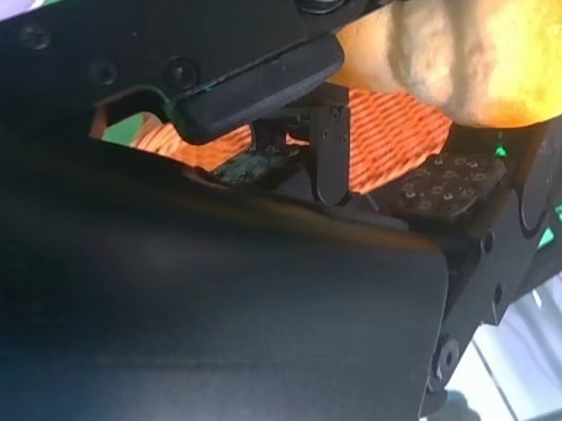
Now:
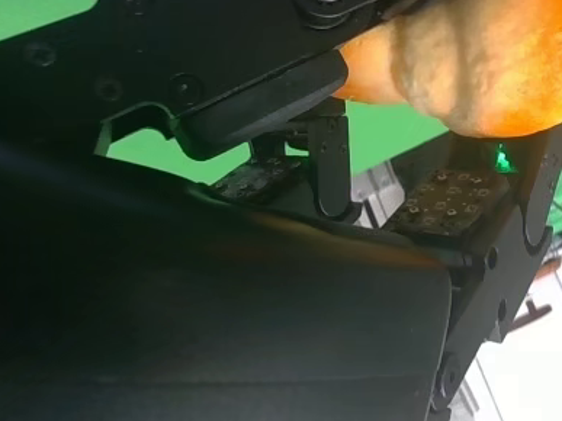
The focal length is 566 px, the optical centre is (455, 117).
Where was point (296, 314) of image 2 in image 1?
on the gripper
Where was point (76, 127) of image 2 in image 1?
on the gripper
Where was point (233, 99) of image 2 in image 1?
on the gripper
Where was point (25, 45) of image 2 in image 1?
on the gripper
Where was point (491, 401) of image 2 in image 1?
out of view
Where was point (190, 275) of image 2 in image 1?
on the gripper
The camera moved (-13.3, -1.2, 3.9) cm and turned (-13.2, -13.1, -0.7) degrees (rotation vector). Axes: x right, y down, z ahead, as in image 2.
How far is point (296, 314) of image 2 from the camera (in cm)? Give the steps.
Match in image 1: it moves with the camera, so can't triangulate
Estimated depth ~ 6.1 cm
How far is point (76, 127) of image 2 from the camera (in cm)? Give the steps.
Match in image 1: it moves with the camera, so can't triangulate
Estimated depth ~ 6.4 cm
